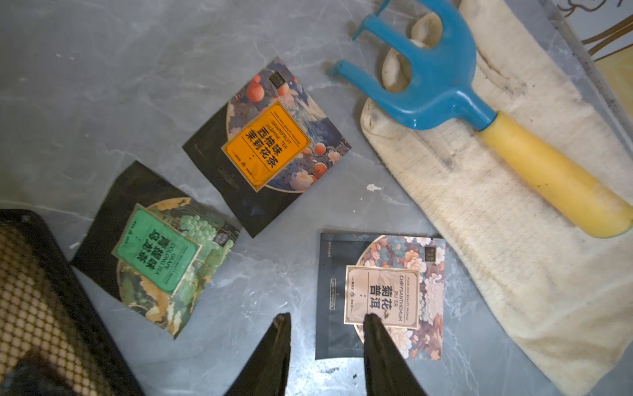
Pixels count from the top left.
the yellow handle at (554, 174) to the green sachet at (157, 249) dist ... 261mm.
the green sachet at (157, 249) width ... 89mm.
proximity winner the yellow handle at (554, 174) vs the cream cloth at (497, 223) ... The yellow handle.
distance from camera to the green sachet at (157, 249) ... 150mm.
